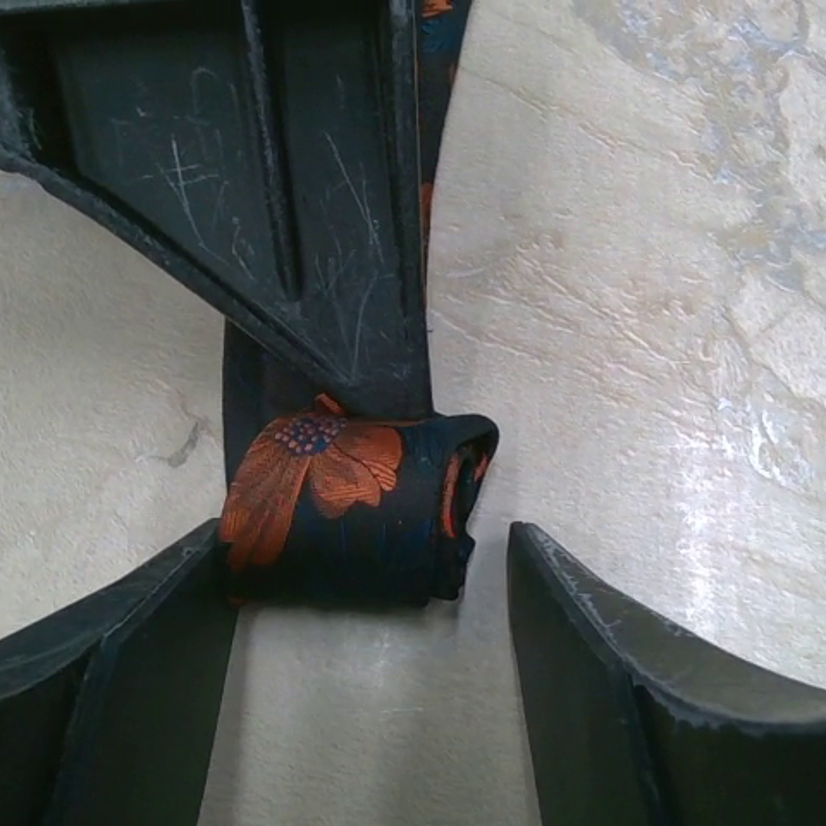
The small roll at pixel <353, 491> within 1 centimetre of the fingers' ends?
no

